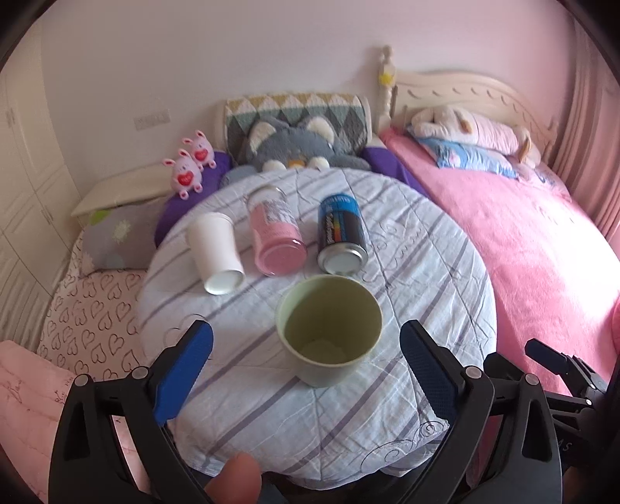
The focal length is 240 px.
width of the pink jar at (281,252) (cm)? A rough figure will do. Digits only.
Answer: 6
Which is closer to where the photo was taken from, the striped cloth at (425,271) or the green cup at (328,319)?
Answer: green cup
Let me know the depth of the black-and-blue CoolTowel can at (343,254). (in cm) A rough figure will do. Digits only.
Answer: 28
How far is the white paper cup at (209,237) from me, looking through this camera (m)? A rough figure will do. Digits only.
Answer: 0.28
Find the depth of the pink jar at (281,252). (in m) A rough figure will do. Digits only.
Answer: 0.29
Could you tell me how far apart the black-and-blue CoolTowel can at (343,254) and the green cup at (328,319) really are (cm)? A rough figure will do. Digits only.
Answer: 9
